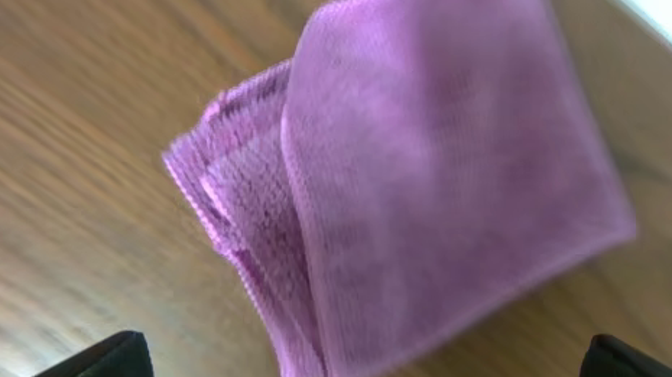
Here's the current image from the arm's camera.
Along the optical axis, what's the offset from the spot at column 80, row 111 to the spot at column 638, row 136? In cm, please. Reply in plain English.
The gap is 3.9 cm.
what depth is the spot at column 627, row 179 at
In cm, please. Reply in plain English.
Somewhere near 21.7 cm.
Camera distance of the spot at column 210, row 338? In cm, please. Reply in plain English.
It's 17.7 cm away.
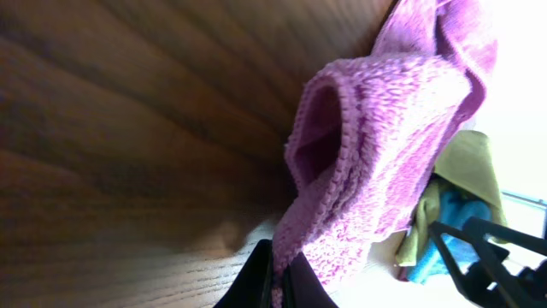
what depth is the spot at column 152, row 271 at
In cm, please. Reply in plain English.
Somewhere near 8.5 cm.
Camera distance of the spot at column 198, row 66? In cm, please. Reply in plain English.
It's 7.7 cm away.
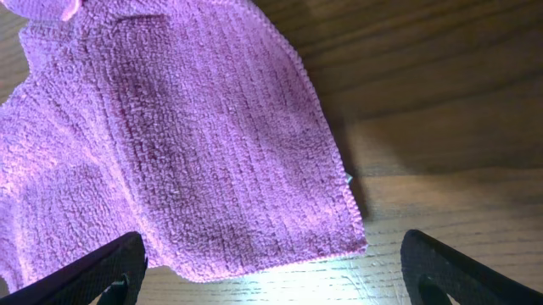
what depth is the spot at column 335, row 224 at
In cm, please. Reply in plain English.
Somewhere near 12.4 cm.
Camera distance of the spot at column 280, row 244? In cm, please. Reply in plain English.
It's 13.9 cm away.
